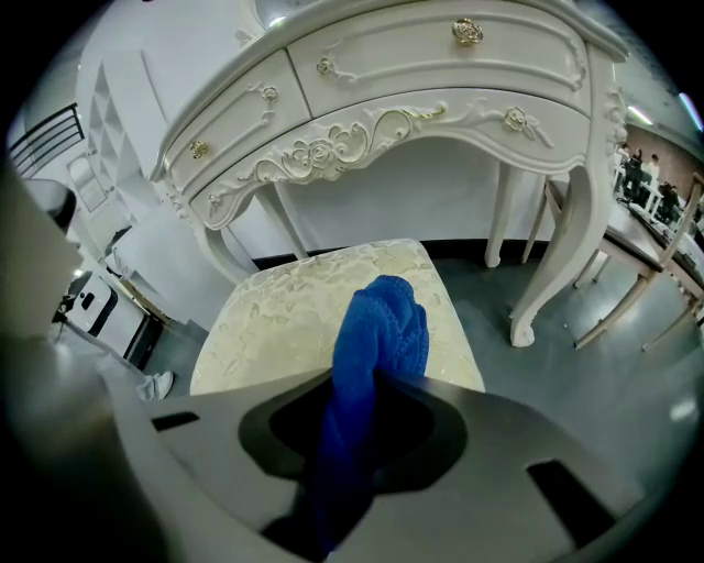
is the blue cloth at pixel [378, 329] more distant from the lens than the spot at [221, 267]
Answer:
no
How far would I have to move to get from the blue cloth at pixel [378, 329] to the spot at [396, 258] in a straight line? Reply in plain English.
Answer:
~12.1 cm
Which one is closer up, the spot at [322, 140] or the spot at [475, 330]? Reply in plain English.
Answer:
The spot at [322, 140] is closest.
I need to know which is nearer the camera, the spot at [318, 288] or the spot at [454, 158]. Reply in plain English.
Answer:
The spot at [318, 288] is closer to the camera.
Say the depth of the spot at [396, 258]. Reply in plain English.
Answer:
19.8 cm from the camera.
